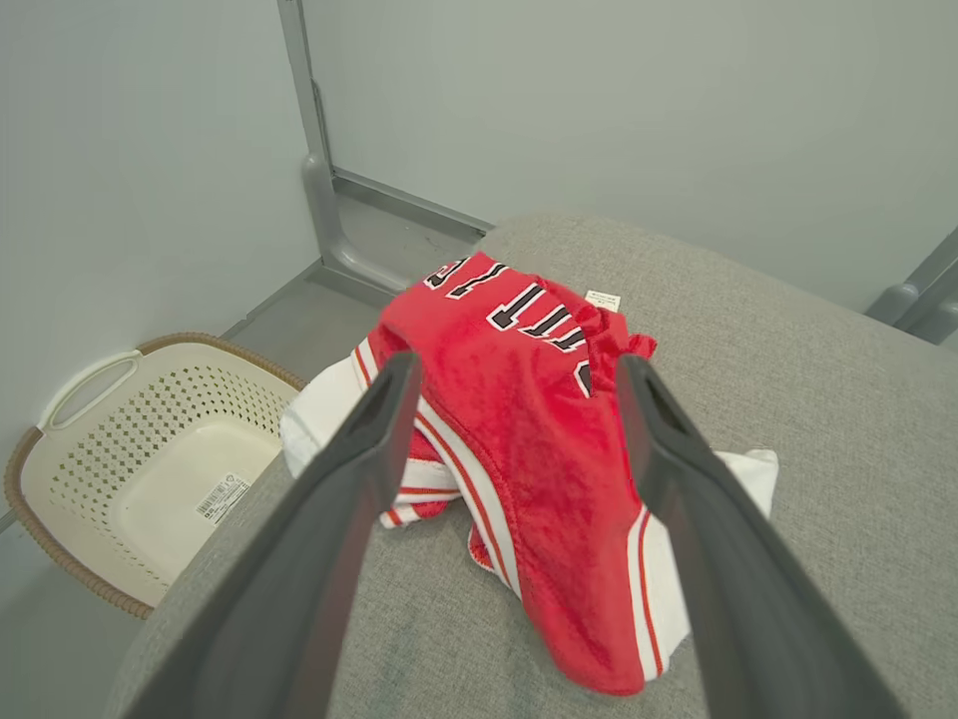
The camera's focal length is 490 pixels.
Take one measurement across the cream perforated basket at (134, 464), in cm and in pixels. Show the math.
Real span ≈ 27.7 cm
Opposite edges: (57, 561), (230, 345)
Apparent span = √((230 - 57)² + (561 - 345)²) = 277 px
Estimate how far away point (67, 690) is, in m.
0.47
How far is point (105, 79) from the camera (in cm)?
40.5
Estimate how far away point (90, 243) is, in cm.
45.6
